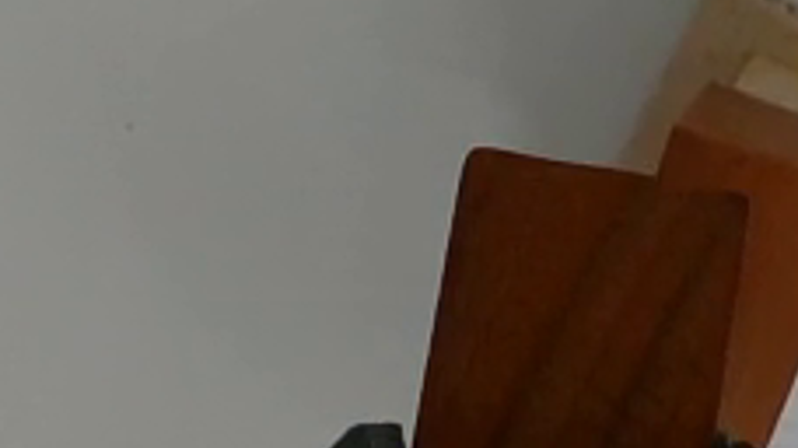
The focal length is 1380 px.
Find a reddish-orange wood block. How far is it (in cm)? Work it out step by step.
Location: (579, 358)
Edge pixels: (432, 350), (718, 399)
Apparent span = √((718 - 432)² + (399 - 350)²) = 290 px
Actual span ≈ 2.9 cm
Depth = focal length · actual span / apparent span = 1380 · 2.9 / 290 = 13.8 cm
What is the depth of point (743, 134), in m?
0.20
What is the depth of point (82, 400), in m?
0.33
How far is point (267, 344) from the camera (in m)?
0.31
